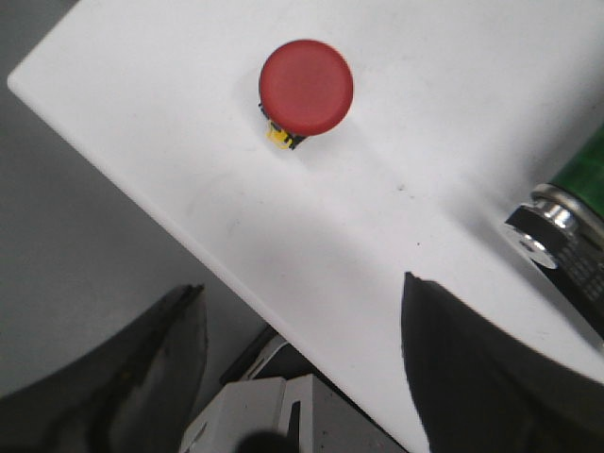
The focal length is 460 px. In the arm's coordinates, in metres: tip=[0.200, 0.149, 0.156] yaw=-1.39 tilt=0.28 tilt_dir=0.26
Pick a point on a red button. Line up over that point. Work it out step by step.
Red button: at (305, 75)
Where the gripper would land: (301, 243)
Gap right in the picture: about -0.002 m
Gap up in the picture: about 0.080 m
Picture right, in the arm's axes = (cos(yaw), sin(yaw)) = (cos(-1.39), sin(-1.39)) = (0.180, -0.984)
Picture up, in the arm's axes = (-sin(yaw), cos(yaw)) = (0.984, 0.180)
Move = gap right * picture right + gap up * picture up = -0.002 * (0.180, -0.984) + 0.080 * (0.984, 0.180) = (0.078, 0.016) m
New position = tip + move = (0.200, 0.149) + (0.078, 0.016) = (0.278, 0.165) m
Distance to move = sqrt(0.078^2 + 0.016^2) = 0.080 m
Lined up before moving (within 0.02 m)? 0.080 >= 0.02, so no
